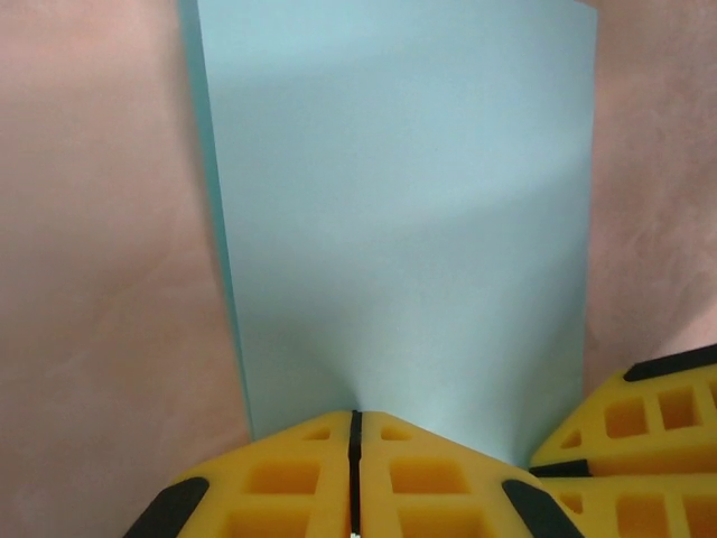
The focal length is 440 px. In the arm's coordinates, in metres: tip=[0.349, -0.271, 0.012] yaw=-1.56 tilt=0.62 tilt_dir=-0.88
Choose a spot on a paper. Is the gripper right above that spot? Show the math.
Paper: pixel (401, 140)
Going straight down, the gripper lands at: (353, 432)
Error right in the picture ≈ 0.010 m
Error up in the picture ≈ 0.062 m
Picture right, in the arm's axes = (cos(yaw), sin(yaw)) = (cos(-1.56), sin(-1.56)) = (0.011, -1.000)
Picture up, in the arm's axes = (-sin(yaw), cos(yaw)) = (1.000, 0.011)
Move = error right × picture right + error up × picture up = 0.010 × (0.011, -1.000) + 0.062 × (1.000, 0.011) = (0.062, -0.009) m
New position = tip + move = (0.349, -0.271) + (0.062, -0.009) = (0.411, -0.280) m
Length of the move = √(0.062² + (-0.009)²) = 0.063 m
Lined up (within 0.02 m)? 0.063 ≥ 0.02, so no
